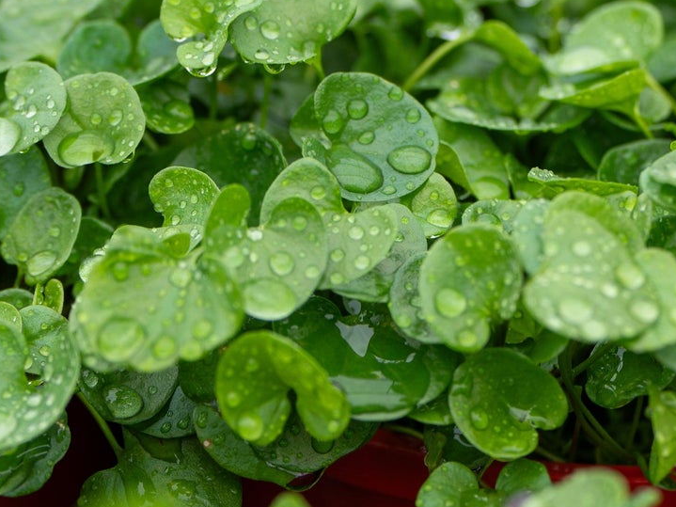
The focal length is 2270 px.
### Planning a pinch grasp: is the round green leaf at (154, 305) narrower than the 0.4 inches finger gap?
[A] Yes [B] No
[B]

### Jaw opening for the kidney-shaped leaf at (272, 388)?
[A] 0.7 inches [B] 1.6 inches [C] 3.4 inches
[A]

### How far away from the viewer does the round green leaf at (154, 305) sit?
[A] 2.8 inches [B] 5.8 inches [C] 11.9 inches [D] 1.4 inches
[C]

